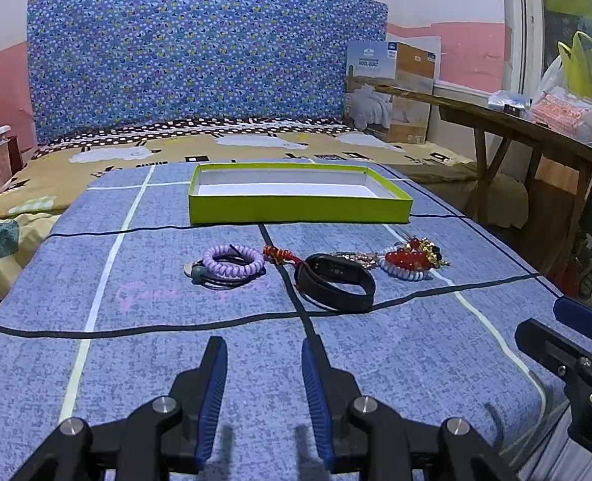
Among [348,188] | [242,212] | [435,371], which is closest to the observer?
[435,371]

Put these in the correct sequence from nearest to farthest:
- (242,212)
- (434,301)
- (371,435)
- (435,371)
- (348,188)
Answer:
(371,435) < (435,371) < (434,301) < (242,212) < (348,188)

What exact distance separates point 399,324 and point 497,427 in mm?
109

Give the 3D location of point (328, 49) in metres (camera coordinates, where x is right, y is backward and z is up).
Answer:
(0.206, -1.516, 1.064)

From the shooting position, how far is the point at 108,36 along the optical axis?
1063 mm

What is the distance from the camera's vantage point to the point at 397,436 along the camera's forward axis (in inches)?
2.46

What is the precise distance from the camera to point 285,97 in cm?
157.1

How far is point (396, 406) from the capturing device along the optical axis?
15.7 cm

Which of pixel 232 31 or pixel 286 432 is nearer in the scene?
pixel 286 432

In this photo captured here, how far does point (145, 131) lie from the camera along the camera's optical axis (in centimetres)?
125.6

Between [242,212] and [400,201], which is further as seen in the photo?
[400,201]

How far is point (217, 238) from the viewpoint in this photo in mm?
319

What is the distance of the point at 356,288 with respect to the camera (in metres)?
0.26

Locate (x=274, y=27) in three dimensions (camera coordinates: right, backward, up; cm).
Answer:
(-7.9, -136.1, 111.1)

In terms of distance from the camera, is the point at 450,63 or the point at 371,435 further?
the point at 450,63

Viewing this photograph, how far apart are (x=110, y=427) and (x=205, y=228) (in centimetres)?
28.8

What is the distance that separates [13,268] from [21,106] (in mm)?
1159

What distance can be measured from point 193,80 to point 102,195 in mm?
1204

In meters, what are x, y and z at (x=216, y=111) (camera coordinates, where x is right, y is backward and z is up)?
(-0.389, -1.469, 0.664)

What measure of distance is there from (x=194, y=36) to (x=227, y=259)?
1458 millimetres

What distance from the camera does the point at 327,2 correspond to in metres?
1.38

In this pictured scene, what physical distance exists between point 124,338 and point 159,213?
0.22m

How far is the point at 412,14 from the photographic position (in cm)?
146.5
